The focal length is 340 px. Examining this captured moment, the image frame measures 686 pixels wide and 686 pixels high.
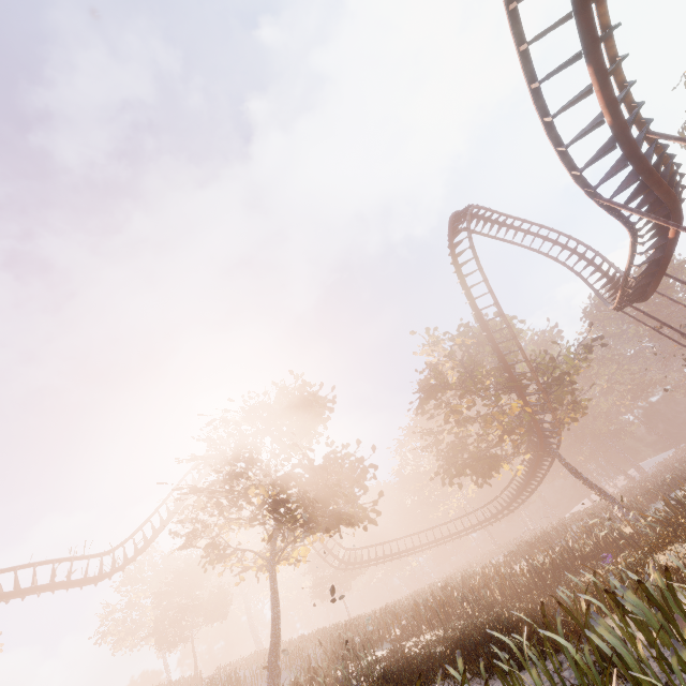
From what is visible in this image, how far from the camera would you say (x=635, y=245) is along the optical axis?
1496 cm

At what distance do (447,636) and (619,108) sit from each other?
1937cm

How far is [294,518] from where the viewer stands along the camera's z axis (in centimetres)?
1730

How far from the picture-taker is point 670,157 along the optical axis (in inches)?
455

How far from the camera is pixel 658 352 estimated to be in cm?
7631

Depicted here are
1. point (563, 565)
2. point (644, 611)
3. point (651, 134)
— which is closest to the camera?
point (644, 611)

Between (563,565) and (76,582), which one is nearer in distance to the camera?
(563,565)

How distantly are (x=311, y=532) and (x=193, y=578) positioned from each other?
111 feet

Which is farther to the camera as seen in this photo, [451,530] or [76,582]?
[451,530]

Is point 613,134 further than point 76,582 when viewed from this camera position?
No

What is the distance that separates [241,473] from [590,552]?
1843cm

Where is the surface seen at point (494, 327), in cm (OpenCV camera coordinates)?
(1322, -136, 2991)

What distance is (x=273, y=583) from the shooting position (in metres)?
17.4

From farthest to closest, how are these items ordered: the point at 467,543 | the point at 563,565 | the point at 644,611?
the point at 467,543
the point at 563,565
the point at 644,611

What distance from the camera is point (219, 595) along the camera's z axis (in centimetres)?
4072

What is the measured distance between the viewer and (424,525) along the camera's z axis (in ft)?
256

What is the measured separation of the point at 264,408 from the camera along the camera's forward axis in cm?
2164

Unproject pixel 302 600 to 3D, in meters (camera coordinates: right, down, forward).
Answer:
(-7.99, 51.25, 68.19)

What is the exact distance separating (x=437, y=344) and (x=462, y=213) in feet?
44.0

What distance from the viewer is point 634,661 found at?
3062mm

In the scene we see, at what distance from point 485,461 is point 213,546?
20641mm

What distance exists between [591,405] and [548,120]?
209ft

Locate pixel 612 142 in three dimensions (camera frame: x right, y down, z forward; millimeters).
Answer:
(7829, -5836, 9961)
